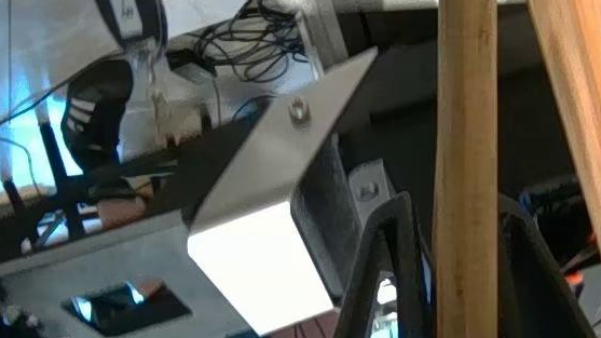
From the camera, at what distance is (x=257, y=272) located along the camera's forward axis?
1.195ft

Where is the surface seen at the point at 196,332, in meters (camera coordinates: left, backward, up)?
(0.062, -0.415, -0.098)

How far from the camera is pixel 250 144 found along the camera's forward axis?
0.341m

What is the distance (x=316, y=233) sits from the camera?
0.356 metres

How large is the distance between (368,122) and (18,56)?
111.4 cm

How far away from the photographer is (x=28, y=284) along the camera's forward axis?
348mm

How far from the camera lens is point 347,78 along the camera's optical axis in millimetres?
350

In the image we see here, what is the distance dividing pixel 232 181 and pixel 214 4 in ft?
1.519

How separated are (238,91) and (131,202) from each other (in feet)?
4.074

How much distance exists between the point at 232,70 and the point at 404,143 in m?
1.217

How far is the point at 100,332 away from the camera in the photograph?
0.397 metres

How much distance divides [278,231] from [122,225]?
2.85 inches

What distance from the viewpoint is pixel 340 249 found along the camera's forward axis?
1.255 feet

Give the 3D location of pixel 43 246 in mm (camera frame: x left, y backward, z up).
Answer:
(120, -337, -37)

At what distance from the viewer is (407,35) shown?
1.209 ft

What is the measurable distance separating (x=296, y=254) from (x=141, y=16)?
0.137 metres

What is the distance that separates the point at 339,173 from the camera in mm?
351

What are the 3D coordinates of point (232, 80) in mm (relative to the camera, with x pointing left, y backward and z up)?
(142, -1532, 181)
